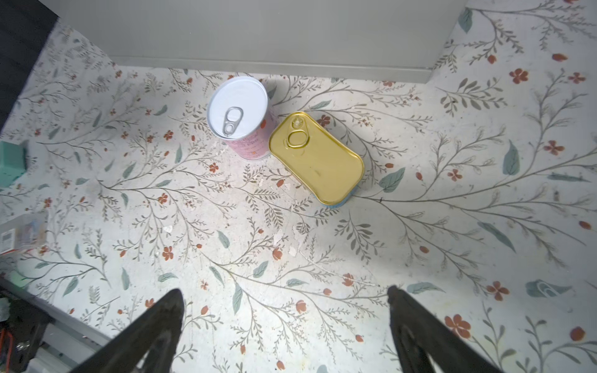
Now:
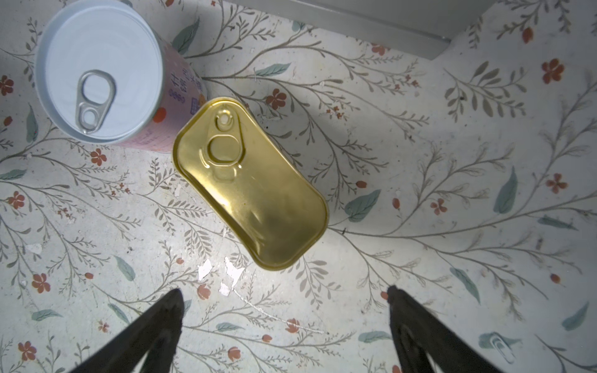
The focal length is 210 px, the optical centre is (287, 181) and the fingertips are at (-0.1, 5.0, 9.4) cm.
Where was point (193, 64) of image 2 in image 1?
[273, 108]
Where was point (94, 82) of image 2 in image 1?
[233, 112]
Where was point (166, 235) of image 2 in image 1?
[252, 213]
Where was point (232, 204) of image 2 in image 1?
[302, 168]
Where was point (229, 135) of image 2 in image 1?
[300, 130]
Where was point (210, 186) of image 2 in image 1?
[289, 159]
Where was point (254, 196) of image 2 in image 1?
[315, 162]
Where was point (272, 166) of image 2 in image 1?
[326, 144]
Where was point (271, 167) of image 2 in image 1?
[325, 145]
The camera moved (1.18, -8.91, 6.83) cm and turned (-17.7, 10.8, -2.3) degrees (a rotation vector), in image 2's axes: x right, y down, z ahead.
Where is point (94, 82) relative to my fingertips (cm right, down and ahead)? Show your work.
Same point in image 1: (233, 112)
Lens distortion: small
Without the rotation = (233, 112) rotated by (17.7, -10.8, 2.3) degrees = (178, 15)
Shift in x = 178 − 94 = 84 px
Pixels from centre = 178 − 287 = -109 px
Depth = (focal length × move right − pixels from centre × move ahead) ÷ shift = (210 × 1.18 − (-109) × 6.83) ÷ 84 = (247.8 − (-744.47)) ÷ 84 = 992.27 ÷ 84 = 11.8 cm
Right of the camera ≈ -10.8 cm
Down from the camera ≈ -5.2 cm
From the fingertips = (right, down, depth) − fingertips = (-10.8, -5.2, 11.8) − (-0.1, 5.0, 9.4) = (-10.7, -10.2, 2.4) cm
Would closing now pinch that exact spot? no
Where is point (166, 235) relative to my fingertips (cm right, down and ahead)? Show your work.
Same point in image 1: (252, 213)
Lens distortion: small
Without the rotation = (252, 213) rotated by (17.7, -10.8, 2.3) degrees = (209, 145)
Shift in y = 145 − 235 = -90 px
Pixels from centre = 145 − 181 = -36 px
Depth = (focal length × move down − pixels from centre × move ahead) ÷ shift = (210 × (-8.91) − (-36) × 6.83) ÷ (-90) = (-1871.1 − (-245.88)) ÷ (-90) = -1625.22 ÷ (-90) = 18.1 cm
Right of the camera ≈ -10.5 cm
Down from the camera ≈ 4.3 cm
From the fingertips = (right, down, depth) − fingertips = (-10.5, 4.3, 18.1) − (-0.1, 5.0, 9.4) = (-10.4, -0.7, 8.7) cm
Would closing now pinch that exact spot? no
